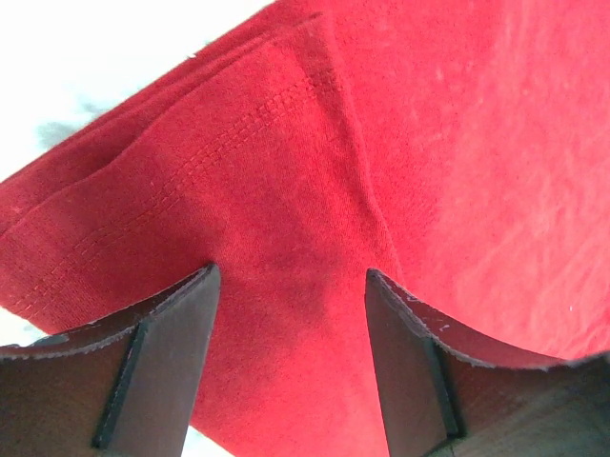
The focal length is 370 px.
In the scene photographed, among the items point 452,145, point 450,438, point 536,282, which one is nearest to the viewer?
point 450,438

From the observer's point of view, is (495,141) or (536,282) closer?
(495,141)

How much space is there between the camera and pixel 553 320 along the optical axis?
1.166ft

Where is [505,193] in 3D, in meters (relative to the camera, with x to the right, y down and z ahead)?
(0.129, -0.024, 0.236)

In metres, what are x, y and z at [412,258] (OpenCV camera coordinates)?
(0.062, 0.016, 0.214)

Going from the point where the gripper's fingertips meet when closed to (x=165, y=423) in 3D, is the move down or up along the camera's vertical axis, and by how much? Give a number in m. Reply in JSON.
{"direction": "down", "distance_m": 0.033}

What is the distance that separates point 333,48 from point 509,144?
5.36 inches

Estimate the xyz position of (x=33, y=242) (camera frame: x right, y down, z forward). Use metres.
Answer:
(-0.088, 0.004, 0.120)

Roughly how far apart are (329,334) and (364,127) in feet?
0.343

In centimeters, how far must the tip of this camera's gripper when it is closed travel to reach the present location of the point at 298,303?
3.1

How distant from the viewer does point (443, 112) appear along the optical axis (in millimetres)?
183

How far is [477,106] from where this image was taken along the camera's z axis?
0.193m

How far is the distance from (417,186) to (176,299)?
13.7 centimetres

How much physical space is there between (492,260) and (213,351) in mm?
198

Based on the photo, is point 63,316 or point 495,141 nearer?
point 63,316

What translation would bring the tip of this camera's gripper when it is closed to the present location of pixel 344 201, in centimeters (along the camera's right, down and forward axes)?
(2.4, -3.1, 1.6)

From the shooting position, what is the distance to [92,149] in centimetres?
11.8

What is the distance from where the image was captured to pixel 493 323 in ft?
0.971

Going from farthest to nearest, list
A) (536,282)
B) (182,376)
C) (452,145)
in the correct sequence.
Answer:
(536,282), (452,145), (182,376)

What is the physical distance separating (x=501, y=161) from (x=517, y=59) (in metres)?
0.056

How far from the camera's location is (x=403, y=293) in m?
0.113

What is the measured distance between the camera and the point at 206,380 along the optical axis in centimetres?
16.8

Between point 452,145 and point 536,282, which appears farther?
point 536,282

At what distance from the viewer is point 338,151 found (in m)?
0.156

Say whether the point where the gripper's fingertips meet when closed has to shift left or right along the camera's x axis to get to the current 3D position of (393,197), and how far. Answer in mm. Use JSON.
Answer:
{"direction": "right", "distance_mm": 51}

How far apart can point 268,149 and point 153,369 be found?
87 mm

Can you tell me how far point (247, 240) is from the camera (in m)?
0.152
